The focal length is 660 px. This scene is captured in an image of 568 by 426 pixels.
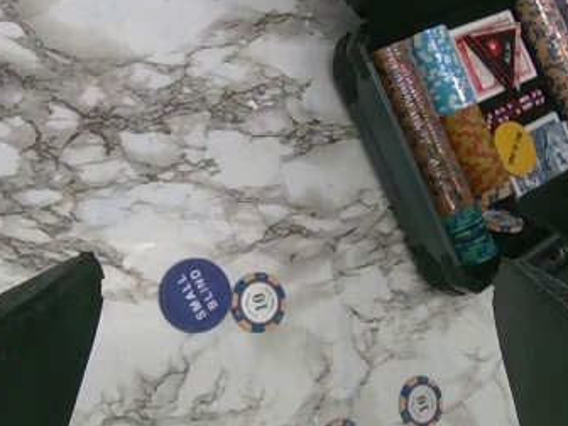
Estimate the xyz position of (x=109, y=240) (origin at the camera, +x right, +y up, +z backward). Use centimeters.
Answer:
(-10.7, -1.7, -41.5)

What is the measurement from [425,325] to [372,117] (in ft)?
0.55

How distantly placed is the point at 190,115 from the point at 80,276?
1.056ft

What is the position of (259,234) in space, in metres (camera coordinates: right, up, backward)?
(-0.016, -0.014, -0.463)

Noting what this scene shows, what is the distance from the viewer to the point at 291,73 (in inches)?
19.56

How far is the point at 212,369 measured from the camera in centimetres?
43.2

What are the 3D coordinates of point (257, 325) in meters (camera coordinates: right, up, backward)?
(-0.017, -0.075, -0.449)

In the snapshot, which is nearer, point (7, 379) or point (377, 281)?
point (7, 379)

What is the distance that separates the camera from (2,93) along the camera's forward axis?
0.40 m

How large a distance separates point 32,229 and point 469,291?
0.30 m

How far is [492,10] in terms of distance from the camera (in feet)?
1.87

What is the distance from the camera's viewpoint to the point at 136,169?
43.0cm

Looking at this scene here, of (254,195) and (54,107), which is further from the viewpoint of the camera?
(254,195)

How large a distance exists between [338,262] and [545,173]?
0.22 metres

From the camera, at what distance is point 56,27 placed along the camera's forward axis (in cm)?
42.2

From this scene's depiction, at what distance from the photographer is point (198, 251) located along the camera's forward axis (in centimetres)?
44.0

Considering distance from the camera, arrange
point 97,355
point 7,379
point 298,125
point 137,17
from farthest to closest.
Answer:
point 298,125, point 137,17, point 97,355, point 7,379

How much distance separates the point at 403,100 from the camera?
488 mm

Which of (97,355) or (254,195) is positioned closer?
(97,355)

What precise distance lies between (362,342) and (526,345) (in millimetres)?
367

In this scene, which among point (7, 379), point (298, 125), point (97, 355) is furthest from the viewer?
point (298, 125)

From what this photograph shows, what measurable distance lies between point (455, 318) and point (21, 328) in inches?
18.00

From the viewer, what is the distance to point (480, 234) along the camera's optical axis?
1.628ft
